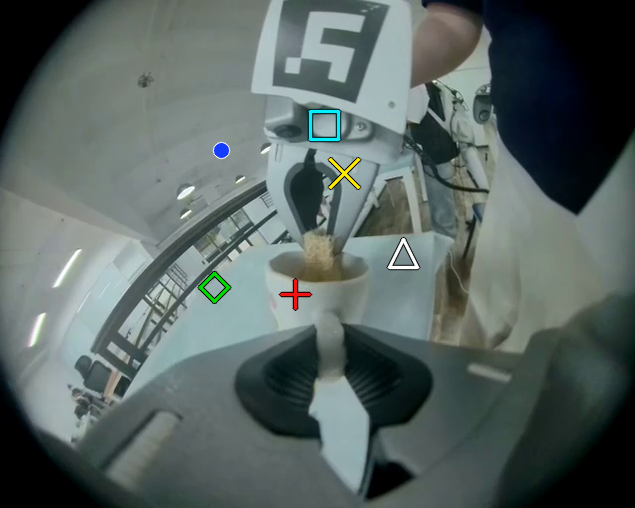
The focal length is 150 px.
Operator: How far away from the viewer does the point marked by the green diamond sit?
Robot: Around 52.7 cm
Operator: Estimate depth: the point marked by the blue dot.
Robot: Around 365.0 cm
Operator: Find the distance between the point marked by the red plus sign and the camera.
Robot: Around 11.9 cm
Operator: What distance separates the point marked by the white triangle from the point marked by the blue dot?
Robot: Around 580.2 cm
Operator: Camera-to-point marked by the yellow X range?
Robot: Around 10.3 cm
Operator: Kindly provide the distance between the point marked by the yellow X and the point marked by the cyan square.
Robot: Around 3.6 cm
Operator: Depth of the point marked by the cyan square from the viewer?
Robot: Around 7.7 cm
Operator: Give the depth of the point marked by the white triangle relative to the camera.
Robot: Around 22.4 cm
